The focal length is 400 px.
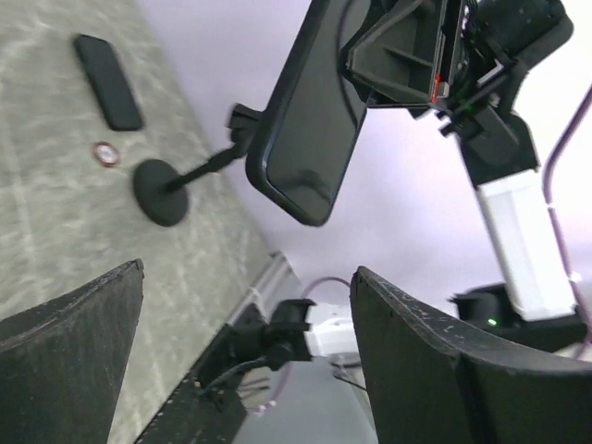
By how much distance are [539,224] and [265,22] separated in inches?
21.93

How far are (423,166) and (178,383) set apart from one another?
54.2cm

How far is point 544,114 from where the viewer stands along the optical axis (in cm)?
68.1

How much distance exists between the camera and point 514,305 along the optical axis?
18.06 inches

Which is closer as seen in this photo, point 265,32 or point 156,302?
point 156,302

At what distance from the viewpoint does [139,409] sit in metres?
0.455

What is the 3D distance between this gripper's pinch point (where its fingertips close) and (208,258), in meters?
0.537

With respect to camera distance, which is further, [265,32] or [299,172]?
[265,32]

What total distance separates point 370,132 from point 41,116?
525 millimetres

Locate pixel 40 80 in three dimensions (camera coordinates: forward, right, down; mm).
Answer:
(486, -330, -182)

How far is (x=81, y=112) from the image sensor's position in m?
0.529

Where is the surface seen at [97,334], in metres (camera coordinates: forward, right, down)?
(0.101, -0.053, 0.030)

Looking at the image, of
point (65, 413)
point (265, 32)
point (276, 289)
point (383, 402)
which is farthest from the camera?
point (276, 289)

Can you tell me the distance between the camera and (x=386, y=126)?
2.384ft

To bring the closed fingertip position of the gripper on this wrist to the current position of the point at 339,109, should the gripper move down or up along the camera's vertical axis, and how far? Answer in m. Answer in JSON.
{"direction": "up", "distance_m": 0.082}

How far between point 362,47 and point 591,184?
66.9 cm

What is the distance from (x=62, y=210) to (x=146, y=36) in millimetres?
431

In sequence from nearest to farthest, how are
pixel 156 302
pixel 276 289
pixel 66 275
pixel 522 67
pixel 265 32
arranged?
pixel 522 67 < pixel 66 275 < pixel 156 302 < pixel 265 32 < pixel 276 289

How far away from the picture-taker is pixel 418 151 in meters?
0.729

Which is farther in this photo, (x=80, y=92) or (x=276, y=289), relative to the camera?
(x=276, y=289)

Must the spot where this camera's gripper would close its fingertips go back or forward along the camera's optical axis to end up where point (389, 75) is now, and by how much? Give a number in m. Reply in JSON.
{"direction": "forward", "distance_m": 0.112}

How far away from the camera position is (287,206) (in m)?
0.208

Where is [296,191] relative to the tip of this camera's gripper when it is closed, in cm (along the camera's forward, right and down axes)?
(6.2, 1.9, -3.5)

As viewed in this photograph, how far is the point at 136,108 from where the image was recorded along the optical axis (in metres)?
0.616

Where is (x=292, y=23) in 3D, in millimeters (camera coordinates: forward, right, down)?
(704, -7, -349)

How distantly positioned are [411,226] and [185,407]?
0.513 metres

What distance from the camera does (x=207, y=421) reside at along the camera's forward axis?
53.9 cm
